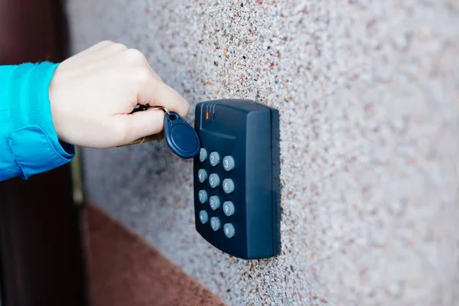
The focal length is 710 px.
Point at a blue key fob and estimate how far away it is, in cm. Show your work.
Pixel: (180, 136)
Opposite edges: (167, 112), (193, 157)
Size in pixels = sqrt((193 - 167)^2 + (157 - 112)^2) = 52 px
True size: about 4.1 cm
Depth = focal length * true size / size in pixels = 710 * 4.1 / 52 = 56.0 cm
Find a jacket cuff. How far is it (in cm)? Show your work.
Pixel: (35, 122)
Opposite edges: (29, 63), (40, 172)
Size in pixels = sqrt((40 - 29)^2 + (172 - 63)^2) = 110 px
True size: about 8.9 cm
Depth = focal length * true size / size in pixels = 710 * 8.9 / 110 = 57.4 cm
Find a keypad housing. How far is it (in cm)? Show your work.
Pixel: (244, 174)
Opposite edges: (232, 99), (245, 258)
Size in pixels = sqrt((245 - 232)^2 + (258 - 99)^2) = 160 px
True size: about 12.0 cm
Depth = focal length * true size / size in pixels = 710 * 12.0 / 160 = 53.2 cm
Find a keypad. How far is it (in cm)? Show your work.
Pixel: (213, 188)
Opposite edges: (213, 151), (220, 234)
Size in pixels = sqrt((220 - 213)^2 + (234 - 151)^2) = 83 px
True size: about 6.6 cm
Depth = focal length * true size / size in pixels = 710 * 6.6 / 83 = 56.5 cm
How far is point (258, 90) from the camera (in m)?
0.545
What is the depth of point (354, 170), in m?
0.467
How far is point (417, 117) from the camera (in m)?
0.430
